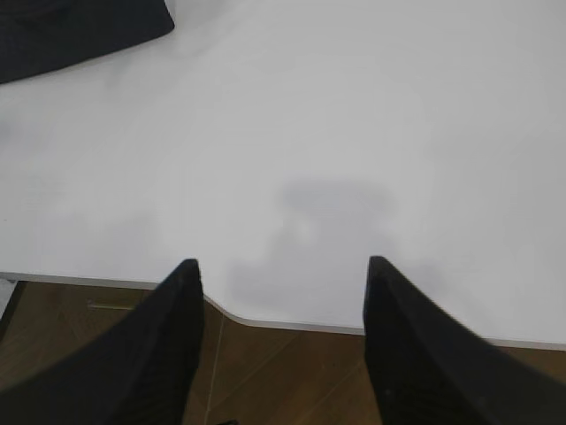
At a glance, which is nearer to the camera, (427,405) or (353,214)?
(427,405)

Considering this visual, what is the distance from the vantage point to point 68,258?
36.9 centimetres

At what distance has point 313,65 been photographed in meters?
0.51

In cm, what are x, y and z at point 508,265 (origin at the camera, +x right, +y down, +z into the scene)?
(18.6, 5.7, 36.4)

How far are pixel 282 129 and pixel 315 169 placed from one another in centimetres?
6.1

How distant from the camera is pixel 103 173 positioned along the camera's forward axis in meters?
0.42

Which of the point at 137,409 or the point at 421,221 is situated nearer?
the point at 137,409

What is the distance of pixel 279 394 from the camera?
998mm

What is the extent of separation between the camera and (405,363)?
0.09m

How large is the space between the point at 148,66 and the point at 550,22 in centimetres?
49.7

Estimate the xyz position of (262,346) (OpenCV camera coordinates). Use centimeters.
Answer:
(-5.5, 36.5, 105.6)

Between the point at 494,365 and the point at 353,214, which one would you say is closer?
the point at 494,365

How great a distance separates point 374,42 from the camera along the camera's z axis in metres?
0.53

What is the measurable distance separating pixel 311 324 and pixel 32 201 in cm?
27.7

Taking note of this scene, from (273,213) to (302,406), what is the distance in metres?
0.75

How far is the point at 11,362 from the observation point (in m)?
1.09

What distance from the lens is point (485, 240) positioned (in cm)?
37.7

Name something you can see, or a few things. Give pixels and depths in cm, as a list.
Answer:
- lunch bag [72, 31]: 46.8 cm
